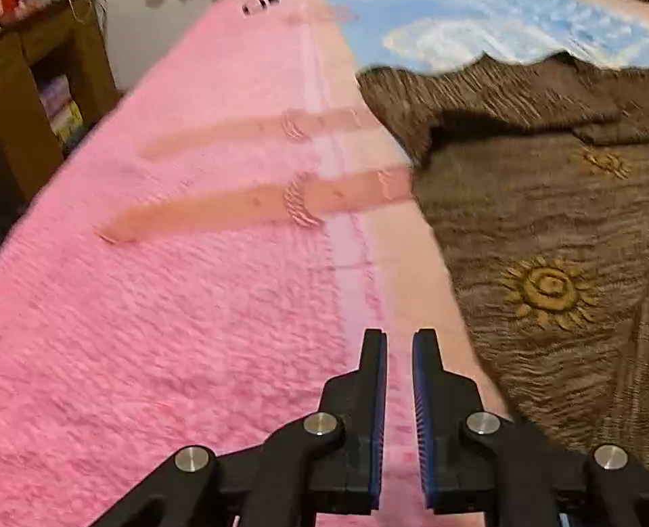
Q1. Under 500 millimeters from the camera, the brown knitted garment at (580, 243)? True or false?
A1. True

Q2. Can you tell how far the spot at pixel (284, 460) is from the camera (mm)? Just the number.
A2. 72

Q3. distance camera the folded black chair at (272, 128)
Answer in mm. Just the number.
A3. No folded black chair in view

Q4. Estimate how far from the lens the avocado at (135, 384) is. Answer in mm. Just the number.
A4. Not in the image

